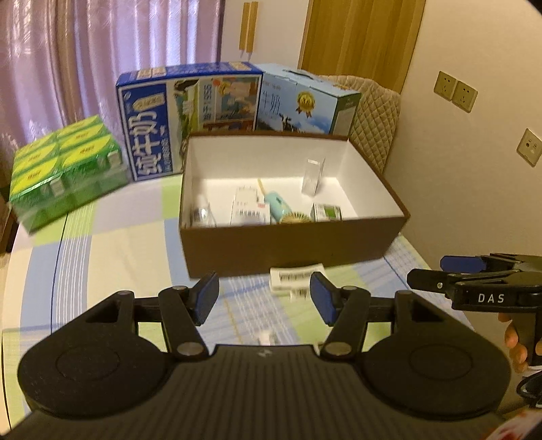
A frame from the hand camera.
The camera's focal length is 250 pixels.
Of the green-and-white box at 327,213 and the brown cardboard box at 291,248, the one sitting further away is the green-and-white box.
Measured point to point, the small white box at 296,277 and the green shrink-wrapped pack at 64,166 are 44 cm apart.
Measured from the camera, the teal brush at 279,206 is 43 cm away.
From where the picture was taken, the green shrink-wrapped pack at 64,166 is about 34 cm away.
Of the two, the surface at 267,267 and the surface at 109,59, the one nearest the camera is the surface at 267,267.
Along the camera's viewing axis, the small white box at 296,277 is 34 cm out.
